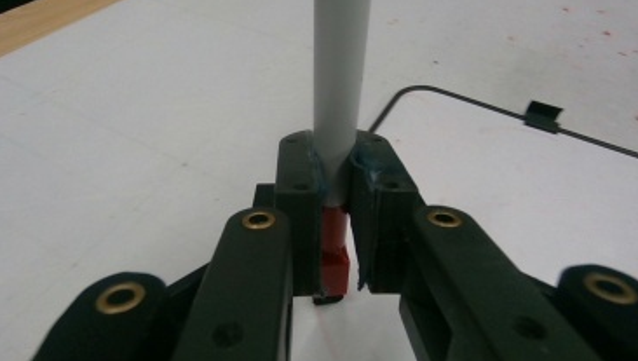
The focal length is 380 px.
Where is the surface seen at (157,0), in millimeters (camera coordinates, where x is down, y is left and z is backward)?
(-134, 120, -281)

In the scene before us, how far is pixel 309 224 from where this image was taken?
0.270 feet

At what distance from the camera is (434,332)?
0.075 m

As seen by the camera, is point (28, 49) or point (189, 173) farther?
point (28, 49)

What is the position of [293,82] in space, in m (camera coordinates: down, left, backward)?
(-0.056, 0.015, -0.219)

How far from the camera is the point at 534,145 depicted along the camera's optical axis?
0.610ft

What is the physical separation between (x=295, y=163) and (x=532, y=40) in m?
0.246

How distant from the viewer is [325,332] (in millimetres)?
121

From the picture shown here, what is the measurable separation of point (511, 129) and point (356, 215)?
0.437 ft

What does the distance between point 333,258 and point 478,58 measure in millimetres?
195

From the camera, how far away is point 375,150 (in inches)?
4.06

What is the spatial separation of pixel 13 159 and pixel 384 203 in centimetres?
17.8

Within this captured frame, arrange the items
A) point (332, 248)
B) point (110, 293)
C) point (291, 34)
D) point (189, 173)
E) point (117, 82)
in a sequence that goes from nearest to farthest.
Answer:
point (110, 293)
point (332, 248)
point (189, 173)
point (117, 82)
point (291, 34)

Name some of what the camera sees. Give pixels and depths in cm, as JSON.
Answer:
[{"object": "marker", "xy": [340, 65], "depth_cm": 8.6}]

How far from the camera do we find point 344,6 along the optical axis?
0.078m

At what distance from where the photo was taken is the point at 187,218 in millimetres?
152

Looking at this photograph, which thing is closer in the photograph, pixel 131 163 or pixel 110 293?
pixel 110 293

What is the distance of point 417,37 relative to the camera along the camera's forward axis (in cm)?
26.1
